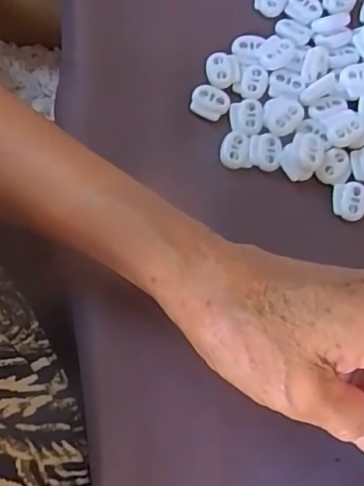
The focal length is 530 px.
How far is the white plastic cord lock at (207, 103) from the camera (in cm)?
30.7
